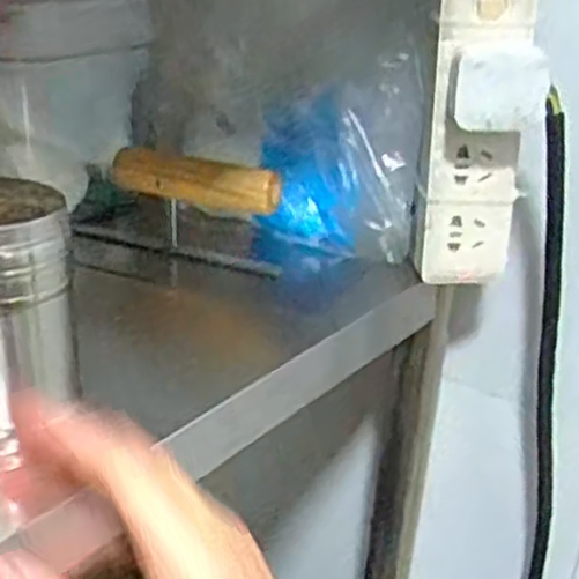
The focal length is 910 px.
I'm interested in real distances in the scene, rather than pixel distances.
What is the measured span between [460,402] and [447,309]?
0.181 m

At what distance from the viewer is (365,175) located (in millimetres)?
582

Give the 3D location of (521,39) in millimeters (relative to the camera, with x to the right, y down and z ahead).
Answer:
(125, -133, 493)

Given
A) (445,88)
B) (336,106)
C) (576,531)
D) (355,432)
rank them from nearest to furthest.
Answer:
(445,88) < (336,106) < (576,531) < (355,432)

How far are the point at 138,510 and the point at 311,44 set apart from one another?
41.0 centimetres

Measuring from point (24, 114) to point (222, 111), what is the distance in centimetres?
13.3

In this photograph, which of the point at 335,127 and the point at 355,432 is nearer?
the point at 335,127

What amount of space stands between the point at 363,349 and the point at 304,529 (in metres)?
0.330

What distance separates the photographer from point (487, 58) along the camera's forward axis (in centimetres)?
48.7

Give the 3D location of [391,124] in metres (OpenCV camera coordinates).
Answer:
(0.064, -0.102, 0.572)

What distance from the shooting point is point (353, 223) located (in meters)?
0.592

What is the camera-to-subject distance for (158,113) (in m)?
0.650

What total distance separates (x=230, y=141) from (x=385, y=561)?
1.126 ft

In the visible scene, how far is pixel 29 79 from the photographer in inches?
22.04

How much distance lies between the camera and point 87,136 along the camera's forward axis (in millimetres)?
613

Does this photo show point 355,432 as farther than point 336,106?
Yes

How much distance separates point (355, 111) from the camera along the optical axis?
0.583 metres

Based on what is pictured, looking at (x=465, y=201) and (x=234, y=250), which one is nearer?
(x=465, y=201)

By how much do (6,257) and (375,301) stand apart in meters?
0.289

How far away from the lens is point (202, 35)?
2.063ft

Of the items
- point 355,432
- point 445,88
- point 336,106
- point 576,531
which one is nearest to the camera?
point 445,88

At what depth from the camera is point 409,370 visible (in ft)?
2.046

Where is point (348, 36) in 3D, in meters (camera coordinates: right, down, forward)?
(0.037, -0.156, 0.577)
